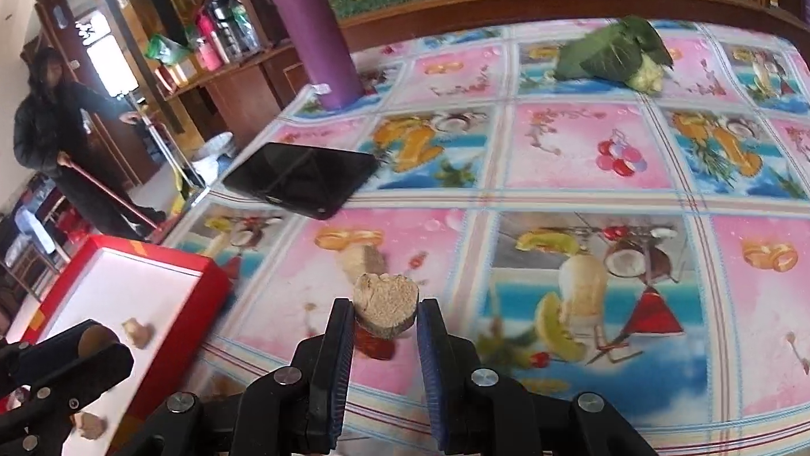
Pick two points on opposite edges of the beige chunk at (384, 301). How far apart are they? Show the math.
Physical size ≈ 2.3 cm
Endpoints: (382, 337), (387, 274)
Apparent size = √((387 − 382)² + (337 − 274)²) = 63 px
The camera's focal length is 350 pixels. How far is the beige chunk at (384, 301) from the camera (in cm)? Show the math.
Distance = focal length × physical size / apparent size = 350 × 2.3 / 63 = 12.8 cm
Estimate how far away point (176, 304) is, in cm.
23.9
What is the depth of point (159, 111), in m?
1.86
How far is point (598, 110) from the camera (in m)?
0.26
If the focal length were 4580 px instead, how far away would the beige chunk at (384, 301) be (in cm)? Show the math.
Distance = focal length × physical size / apparent size = 4580 × 2.3 / 63 = 167.2 cm
